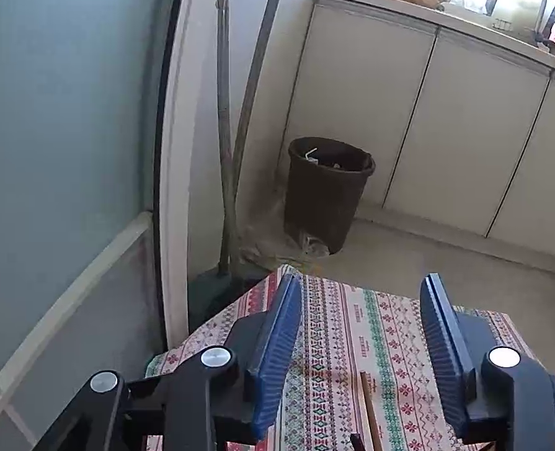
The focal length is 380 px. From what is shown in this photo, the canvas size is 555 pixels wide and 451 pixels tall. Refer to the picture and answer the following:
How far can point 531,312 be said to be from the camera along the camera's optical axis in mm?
1026

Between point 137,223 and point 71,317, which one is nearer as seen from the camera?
point 71,317

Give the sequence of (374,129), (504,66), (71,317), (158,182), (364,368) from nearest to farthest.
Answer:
(71,317) → (158,182) → (364,368) → (504,66) → (374,129)

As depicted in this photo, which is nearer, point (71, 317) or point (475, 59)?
point (71, 317)

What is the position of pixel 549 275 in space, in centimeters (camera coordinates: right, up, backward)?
(103.6, -22.2, -120.7)

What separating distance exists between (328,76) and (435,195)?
0.543 meters

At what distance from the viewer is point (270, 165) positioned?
1234 millimetres

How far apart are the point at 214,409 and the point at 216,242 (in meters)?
0.856

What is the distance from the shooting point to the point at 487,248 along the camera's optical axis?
4.117 ft

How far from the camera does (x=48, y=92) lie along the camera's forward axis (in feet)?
0.691

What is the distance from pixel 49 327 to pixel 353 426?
1.151ft

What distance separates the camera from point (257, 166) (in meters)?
1.096

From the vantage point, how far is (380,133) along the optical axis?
46.69 inches

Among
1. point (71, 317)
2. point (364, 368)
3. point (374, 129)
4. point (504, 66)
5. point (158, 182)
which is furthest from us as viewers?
point (374, 129)

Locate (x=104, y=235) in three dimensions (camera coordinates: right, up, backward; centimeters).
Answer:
(-16.7, -1.2, -34.0)

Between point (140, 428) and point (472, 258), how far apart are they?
139.8 cm

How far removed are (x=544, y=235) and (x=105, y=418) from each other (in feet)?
4.844

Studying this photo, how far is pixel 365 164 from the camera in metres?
1.117

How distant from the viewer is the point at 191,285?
0.845 m

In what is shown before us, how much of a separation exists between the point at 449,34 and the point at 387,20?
0.195 meters

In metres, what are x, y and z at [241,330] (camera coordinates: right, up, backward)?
(-0.010, -0.028, -0.099)

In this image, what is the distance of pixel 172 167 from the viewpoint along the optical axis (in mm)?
403

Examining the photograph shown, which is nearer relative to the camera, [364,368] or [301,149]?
[364,368]
